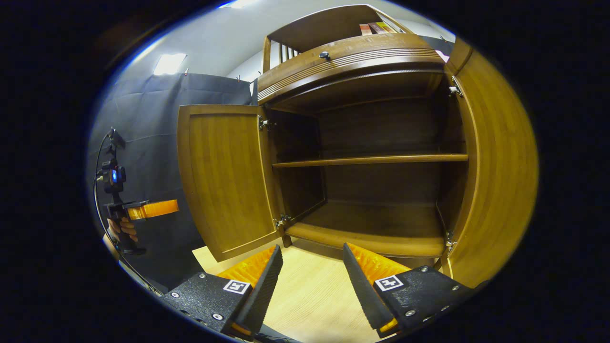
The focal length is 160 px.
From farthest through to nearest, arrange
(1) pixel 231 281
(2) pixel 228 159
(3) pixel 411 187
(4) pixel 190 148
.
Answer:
(3) pixel 411 187
(2) pixel 228 159
(4) pixel 190 148
(1) pixel 231 281

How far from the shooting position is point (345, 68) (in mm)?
270

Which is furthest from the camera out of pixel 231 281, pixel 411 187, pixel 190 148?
pixel 411 187

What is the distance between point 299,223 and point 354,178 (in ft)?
1.139

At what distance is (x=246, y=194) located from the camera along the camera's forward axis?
17.99 inches

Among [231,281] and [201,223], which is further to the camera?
[201,223]

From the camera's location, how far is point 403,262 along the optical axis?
34.7 centimetres

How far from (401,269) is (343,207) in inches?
25.46

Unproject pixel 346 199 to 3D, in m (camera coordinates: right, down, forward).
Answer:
(0.203, 0.140, 0.754)

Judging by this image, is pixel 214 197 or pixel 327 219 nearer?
pixel 214 197

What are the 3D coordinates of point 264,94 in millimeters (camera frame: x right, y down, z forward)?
(-146, -314, 437)

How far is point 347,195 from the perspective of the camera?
747 millimetres

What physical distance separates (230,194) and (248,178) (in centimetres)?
8.1

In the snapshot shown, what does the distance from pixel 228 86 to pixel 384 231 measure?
5.277 ft

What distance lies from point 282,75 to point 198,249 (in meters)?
0.904

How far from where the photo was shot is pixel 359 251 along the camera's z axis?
123mm

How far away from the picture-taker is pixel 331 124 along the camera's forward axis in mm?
687

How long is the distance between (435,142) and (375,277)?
0.598 m

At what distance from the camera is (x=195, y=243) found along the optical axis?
0.856m

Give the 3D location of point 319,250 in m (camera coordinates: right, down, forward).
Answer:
(0.048, 0.340, 0.540)

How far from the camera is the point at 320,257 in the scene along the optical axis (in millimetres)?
491

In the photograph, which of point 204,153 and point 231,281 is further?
point 204,153

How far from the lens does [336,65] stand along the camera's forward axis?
28.2cm
